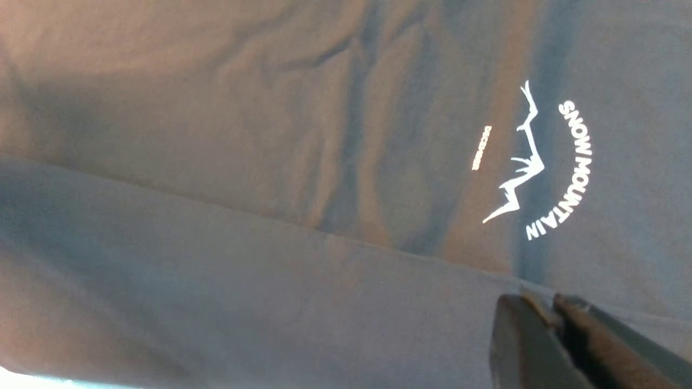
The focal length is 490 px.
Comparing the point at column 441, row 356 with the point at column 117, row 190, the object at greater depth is the point at column 117, row 190.
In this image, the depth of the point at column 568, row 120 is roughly 31 cm.
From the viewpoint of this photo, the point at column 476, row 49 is 32 cm away.
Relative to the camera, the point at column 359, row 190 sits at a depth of 31 cm.
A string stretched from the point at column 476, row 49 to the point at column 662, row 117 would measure 12 cm.
